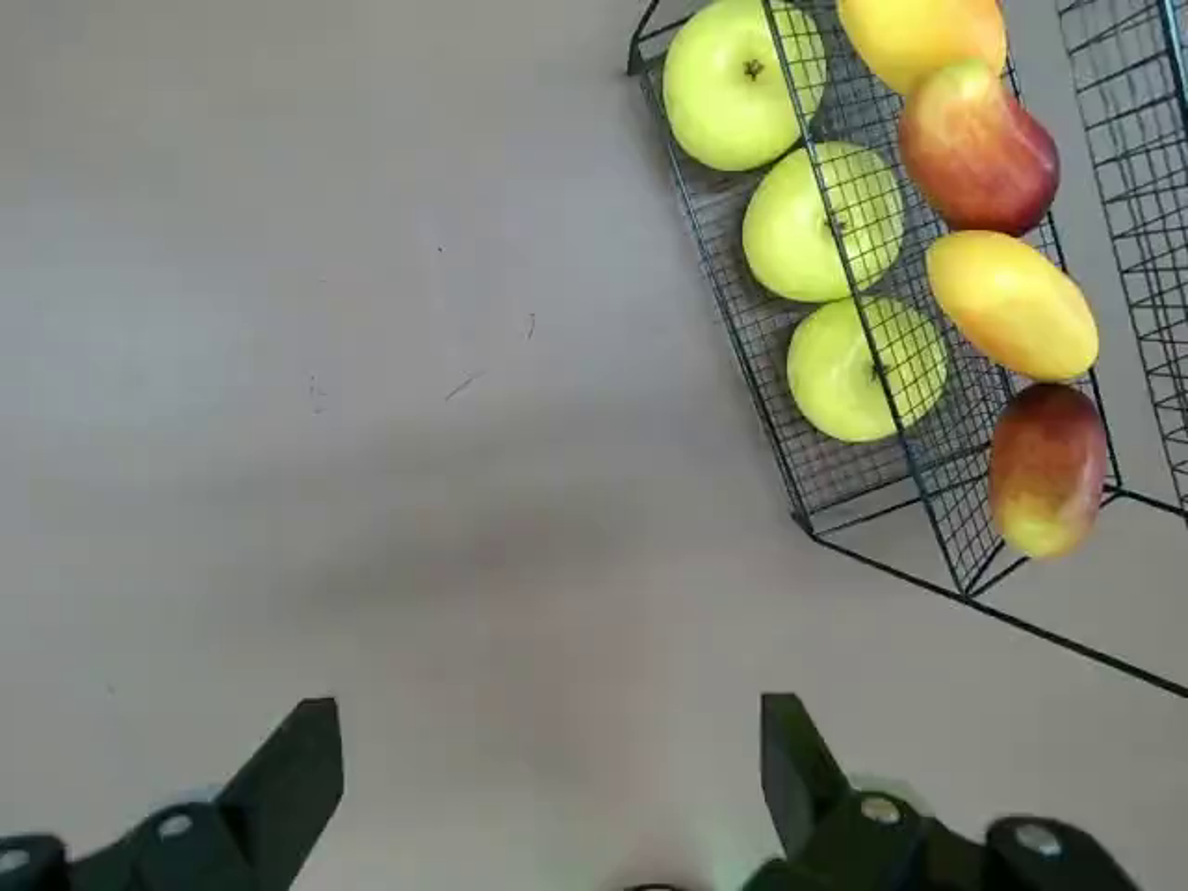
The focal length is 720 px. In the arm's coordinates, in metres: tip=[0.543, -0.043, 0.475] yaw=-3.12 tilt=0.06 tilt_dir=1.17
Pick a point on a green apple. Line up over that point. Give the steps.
Green apple: pixel (789, 242)
Spot straight below the gripper: (602, 420)
Offset right in the picture ≈ 0.131 m
Offset up in the picture ≈ 0.134 m
Picture right, in the arm's axes = (cos(yaw), sin(yaw)) = (cos(-3.12), sin(-3.12)) = (-1.000, -0.022)
Picture up, in the arm's axes = (-sin(yaw), cos(yaw)) = (0.022, -1.000)
Move = offset right × picture right + offset up × picture up = 0.131 × (-1.000, -0.022) + 0.134 × (0.022, -1.000) = (-0.128, -0.137) m
Goal = tip + move = (0.543, -0.043) + (-0.128, -0.137) = (0.415, -0.180) m
Length of the move = √((-0.128)² + (-0.137)²) = 0.187 m
Already lined up (within 0.02 m)? 0.187 ≥ 0.02, so no
